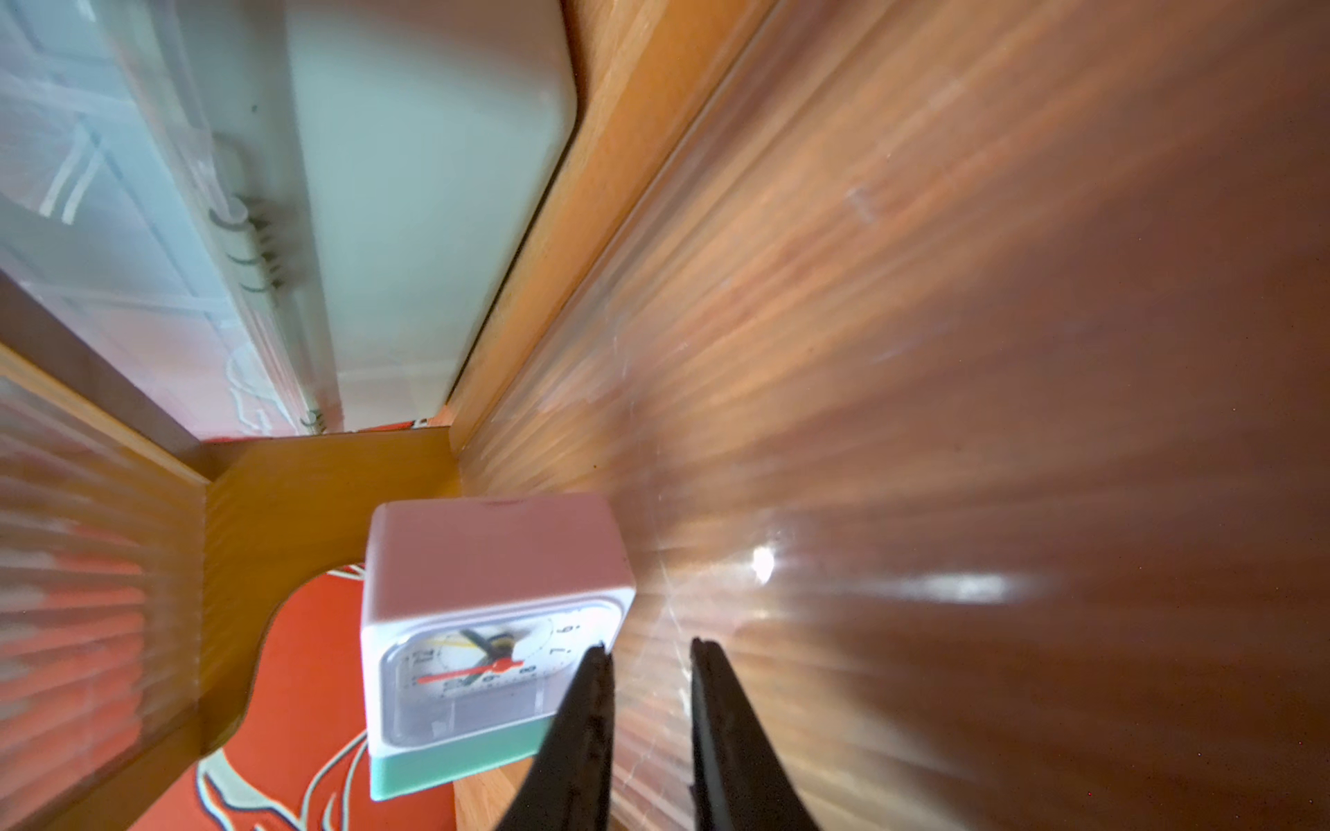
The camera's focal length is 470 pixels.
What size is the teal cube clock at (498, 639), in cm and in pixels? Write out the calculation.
Actual size ≈ 9.2 cm
Edges: (491, 499), (506, 763)
Size in the image = √((506 − 491)² + (763 − 499)²) = 264 px
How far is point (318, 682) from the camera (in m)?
0.567
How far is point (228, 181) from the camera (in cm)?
13.7
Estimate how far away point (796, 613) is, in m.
0.098
